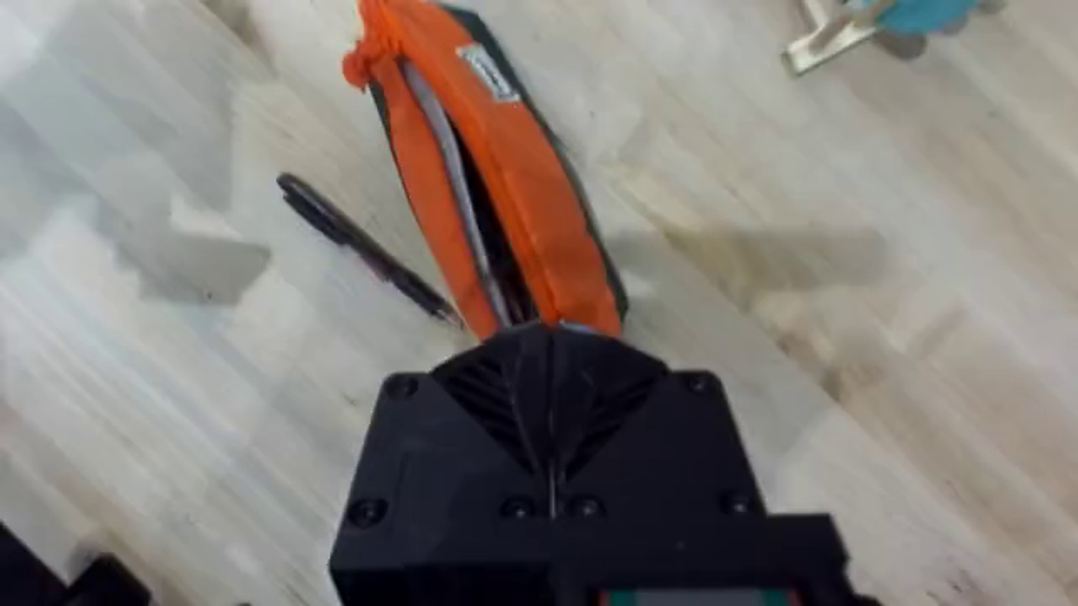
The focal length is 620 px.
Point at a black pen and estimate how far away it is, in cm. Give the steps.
Pixel: (309, 202)
Edge pixels: (278, 178), (455, 325)
Size in the image = sqrt((455 - 278)**2 + (325 - 178)**2) = 230 px
Actual size ~ 14.0 cm
Depth = focal length * actual size / size in the image = 620 * 14.0 / 230 = 37.7 cm
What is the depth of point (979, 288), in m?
0.354
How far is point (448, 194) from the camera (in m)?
0.290
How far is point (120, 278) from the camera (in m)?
0.399
